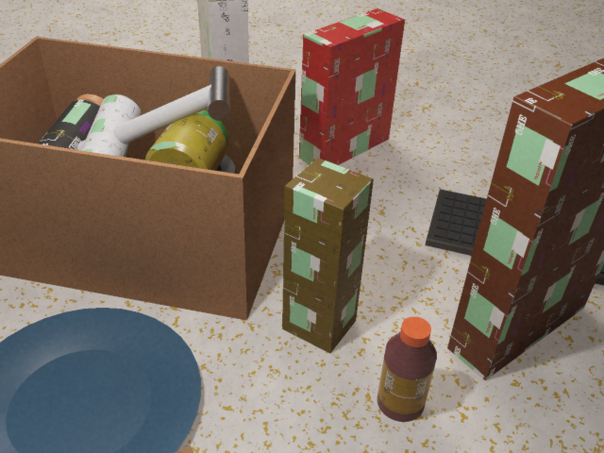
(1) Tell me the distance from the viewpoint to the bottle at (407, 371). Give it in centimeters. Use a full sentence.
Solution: The camera sees the bottle at (407, 371) at a depth of 66.8 cm.
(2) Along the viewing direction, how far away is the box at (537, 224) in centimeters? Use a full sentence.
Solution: In camera coordinates, the box at (537, 224) has a depth of 61.8 cm.
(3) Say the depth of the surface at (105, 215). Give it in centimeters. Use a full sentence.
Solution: The estimated depth of the surface at (105, 215) from the camera is 76.6 cm.
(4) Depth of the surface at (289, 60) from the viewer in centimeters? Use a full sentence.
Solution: The camera sees the surface at (289, 60) at a depth of 140.0 cm.
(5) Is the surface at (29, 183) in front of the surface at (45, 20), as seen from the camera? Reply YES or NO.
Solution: YES
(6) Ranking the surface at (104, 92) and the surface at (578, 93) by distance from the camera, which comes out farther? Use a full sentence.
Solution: In terms of distance to the camera, between the surface at (104, 92) and the surface at (578, 93) the larger belongs to the surface at (104, 92).
